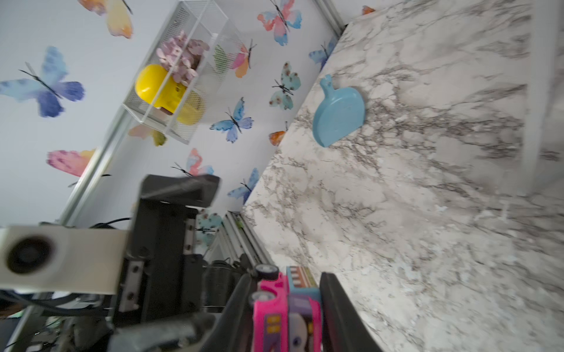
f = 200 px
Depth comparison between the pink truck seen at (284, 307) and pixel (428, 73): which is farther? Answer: pixel (428, 73)
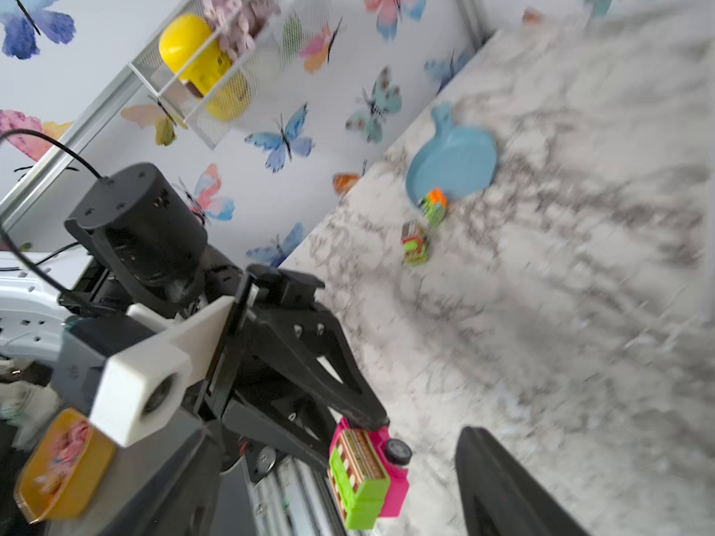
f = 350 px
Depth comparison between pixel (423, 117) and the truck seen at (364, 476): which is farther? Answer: pixel (423, 117)
